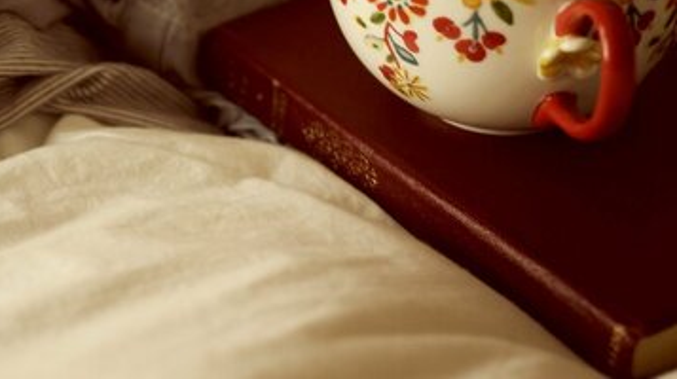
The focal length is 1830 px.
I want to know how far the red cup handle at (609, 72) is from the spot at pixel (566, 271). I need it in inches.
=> 2.2
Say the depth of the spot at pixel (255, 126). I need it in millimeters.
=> 607
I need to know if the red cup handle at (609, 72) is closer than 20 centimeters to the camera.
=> no
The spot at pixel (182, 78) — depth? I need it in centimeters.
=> 62.8
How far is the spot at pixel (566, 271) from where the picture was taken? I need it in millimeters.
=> 502
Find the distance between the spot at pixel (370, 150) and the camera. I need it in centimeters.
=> 55.2
